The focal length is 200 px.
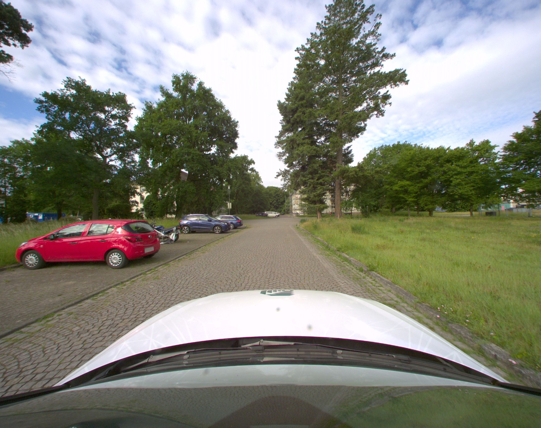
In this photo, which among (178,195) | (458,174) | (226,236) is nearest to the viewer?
(226,236)

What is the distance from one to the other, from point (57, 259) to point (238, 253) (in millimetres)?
5480

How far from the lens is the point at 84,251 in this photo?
614cm

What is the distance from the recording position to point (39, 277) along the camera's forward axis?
537 centimetres

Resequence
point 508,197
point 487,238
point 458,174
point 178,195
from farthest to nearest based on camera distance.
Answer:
1. point 178,195
2. point 458,174
3. point 508,197
4. point 487,238

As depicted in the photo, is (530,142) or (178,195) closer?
(530,142)

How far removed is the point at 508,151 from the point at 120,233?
3314 centimetres

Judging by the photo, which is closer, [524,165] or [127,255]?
[127,255]

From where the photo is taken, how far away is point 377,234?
11366mm

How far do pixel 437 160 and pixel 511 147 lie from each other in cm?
938

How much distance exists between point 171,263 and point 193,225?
10.0 metres

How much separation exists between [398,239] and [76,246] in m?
12.4

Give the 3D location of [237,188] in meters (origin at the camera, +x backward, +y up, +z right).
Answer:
(-68.03, 8.00, -12.24)

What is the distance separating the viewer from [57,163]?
25.8m

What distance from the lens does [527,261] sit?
543 cm

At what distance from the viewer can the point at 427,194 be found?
31.2 meters

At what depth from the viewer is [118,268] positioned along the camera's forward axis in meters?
6.13

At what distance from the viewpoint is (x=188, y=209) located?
5382cm

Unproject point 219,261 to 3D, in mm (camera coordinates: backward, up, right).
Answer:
(-6564, -1546, -1777)

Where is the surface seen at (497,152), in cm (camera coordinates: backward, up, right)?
(-2438, 719, 2693)

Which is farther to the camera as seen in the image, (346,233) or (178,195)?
(178,195)

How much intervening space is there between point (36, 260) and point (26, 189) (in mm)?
45442

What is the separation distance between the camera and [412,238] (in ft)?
32.3
